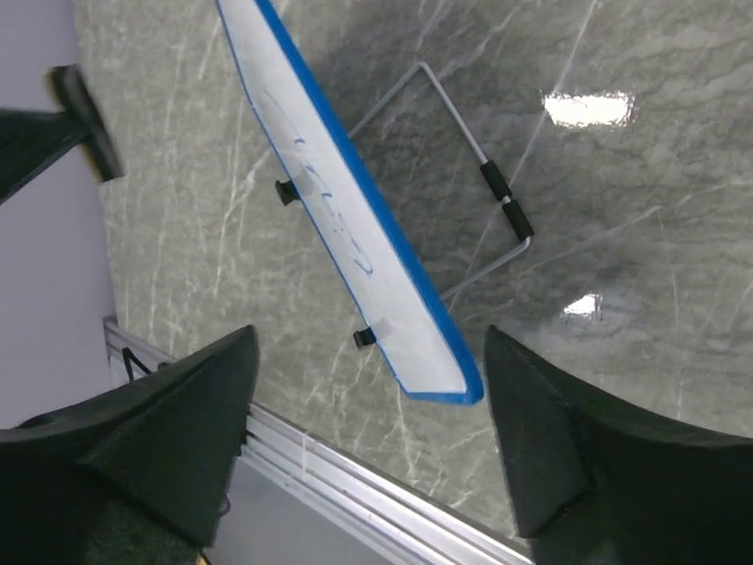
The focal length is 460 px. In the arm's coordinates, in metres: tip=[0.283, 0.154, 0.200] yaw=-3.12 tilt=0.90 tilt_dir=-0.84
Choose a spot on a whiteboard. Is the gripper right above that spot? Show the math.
Whiteboard: at (438, 350)
Where the gripper would land: (429, 313)
Offset right in the picture ~ -0.002 m
Offset up in the picture ~ -0.019 m
Picture right, in the arm's axes = (cos(yaw), sin(yaw)) = (cos(-3.12), sin(-3.12)) = (-1.000, -0.022)
Picture up, in the arm's axes = (-sin(yaw), cos(yaw)) = (0.022, -1.000)
Move = offset right * picture right + offset up * picture up = -0.002 * (-1.000, -0.022) + (-0.019) * (0.022, -1.000) = (0.002, 0.019) m
Goal = tip + move = (0.283, 0.154) + (0.002, 0.019) = (0.285, 0.173) m
Length of the move = sqrt(0.002**2 + 0.019**2) = 0.019 m
Lined up (within 0.02 m)? 0.019 < 0.02, so yes
